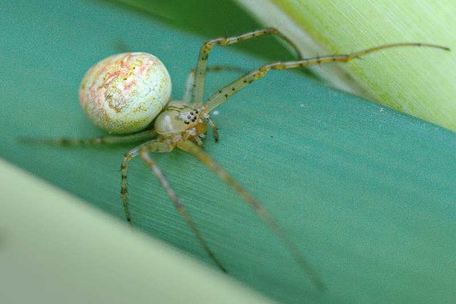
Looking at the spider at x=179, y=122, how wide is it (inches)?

0.3 in.

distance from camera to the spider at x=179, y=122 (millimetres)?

20 mm.

